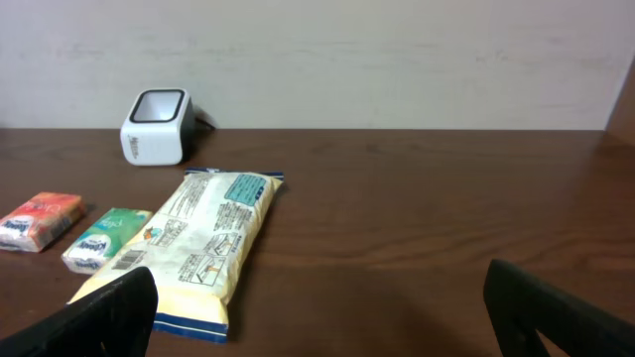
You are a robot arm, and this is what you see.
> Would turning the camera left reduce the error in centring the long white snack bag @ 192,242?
Yes
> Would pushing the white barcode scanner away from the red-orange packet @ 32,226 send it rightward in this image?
Yes
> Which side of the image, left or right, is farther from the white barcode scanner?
Right
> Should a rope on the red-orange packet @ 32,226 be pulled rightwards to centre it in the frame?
Yes
